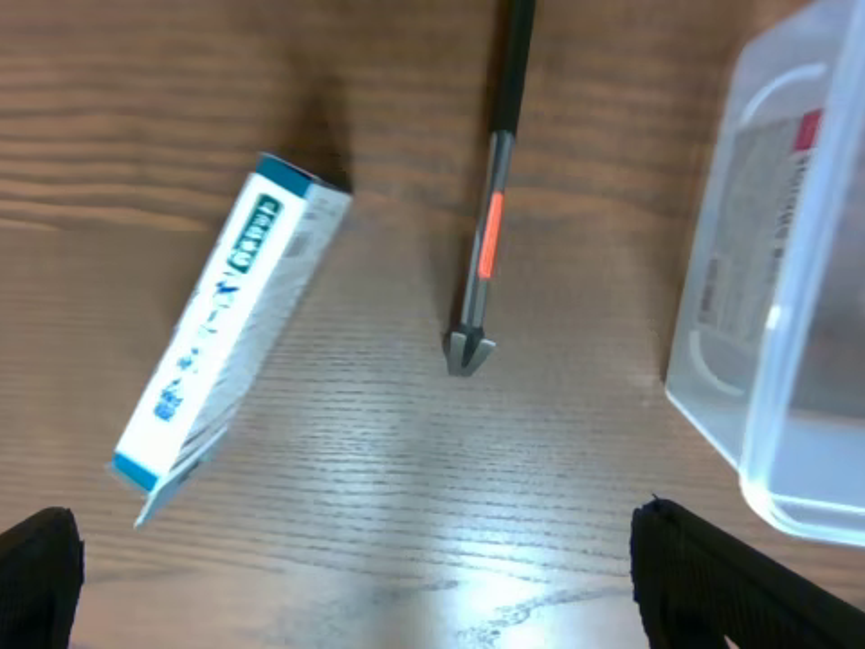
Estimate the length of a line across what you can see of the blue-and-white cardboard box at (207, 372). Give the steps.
Physical size ≈ 13.4 cm
Edge pixels: (146, 496), (307, 173)
Size in pixels = √((307 - 146)² + (496 - 173)²) = 361 px
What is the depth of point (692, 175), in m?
0.258
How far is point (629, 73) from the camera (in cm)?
25.1
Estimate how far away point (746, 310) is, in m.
0.201
